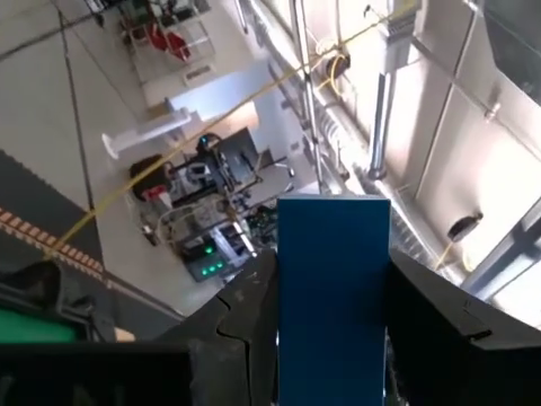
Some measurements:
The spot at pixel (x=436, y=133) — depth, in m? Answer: Its depth is about 3.39 m.
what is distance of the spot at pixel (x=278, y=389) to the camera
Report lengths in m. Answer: The camera is 0.10 m from the spot at pixel (x=278, y=389).
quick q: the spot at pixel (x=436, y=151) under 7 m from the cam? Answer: Yes.
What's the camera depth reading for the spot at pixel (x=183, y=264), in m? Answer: Somewhere near 4.63 m.
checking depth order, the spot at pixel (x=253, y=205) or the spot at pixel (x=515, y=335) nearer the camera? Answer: the spot at pixel (x=515, y=335)
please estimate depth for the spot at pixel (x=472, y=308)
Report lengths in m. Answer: Depth: 0.07 m.
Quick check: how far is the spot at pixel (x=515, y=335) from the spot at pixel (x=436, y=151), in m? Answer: approx 3.84 m
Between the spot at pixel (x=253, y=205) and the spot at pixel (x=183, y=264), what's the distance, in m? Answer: 1.21 m
